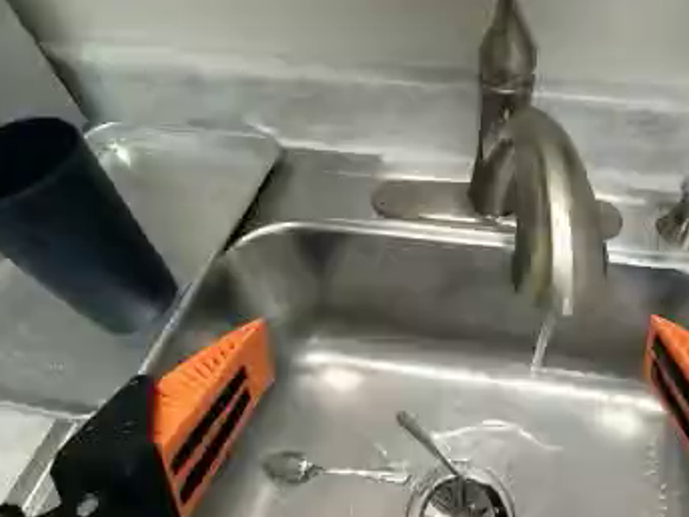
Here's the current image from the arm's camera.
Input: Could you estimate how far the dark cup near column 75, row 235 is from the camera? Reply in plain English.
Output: The z-distance from the camera to the dark cup near column 75, row 235 is 0.370m.
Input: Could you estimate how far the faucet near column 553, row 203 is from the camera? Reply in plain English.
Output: The z-distance from the camera to the faucet near column 553, row 203 is 0.223m.
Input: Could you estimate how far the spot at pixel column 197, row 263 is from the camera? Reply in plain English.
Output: The z-distance from the camera to the spot at pixel column 197, row 263 is 0.503m.
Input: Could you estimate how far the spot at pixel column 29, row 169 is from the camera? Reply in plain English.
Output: The z-distance from the camera to the spot at pixel column 29, row 169 is 0.406m.
